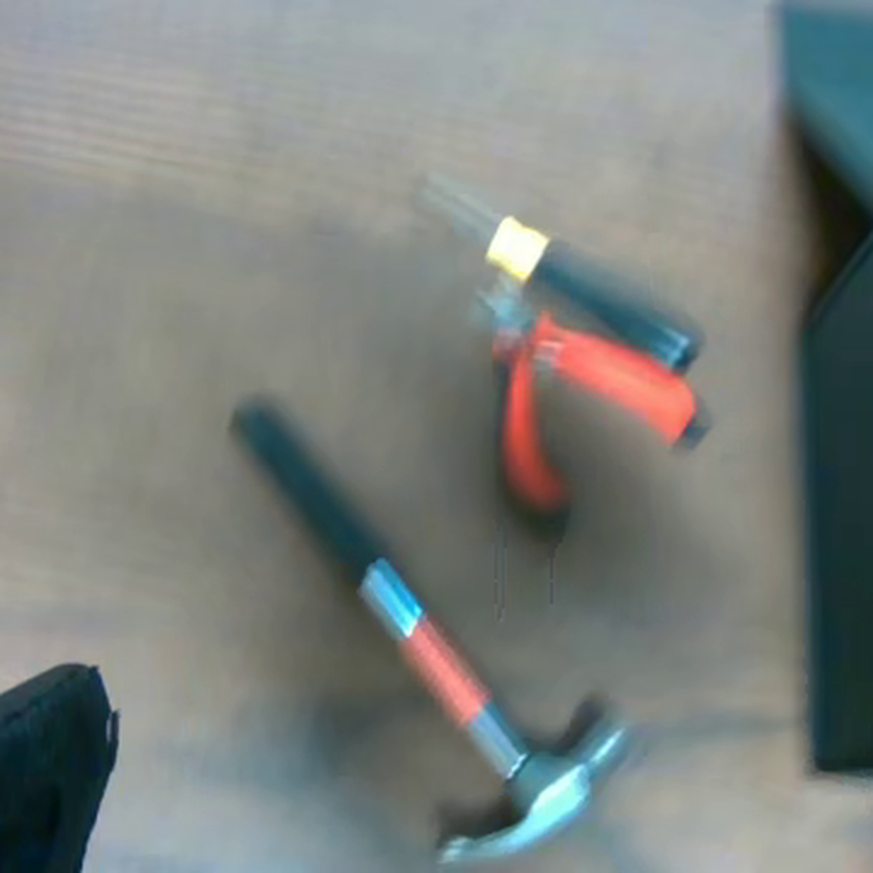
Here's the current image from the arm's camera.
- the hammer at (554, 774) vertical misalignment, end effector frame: down by 12.9cm
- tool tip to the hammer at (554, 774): 16.5cm
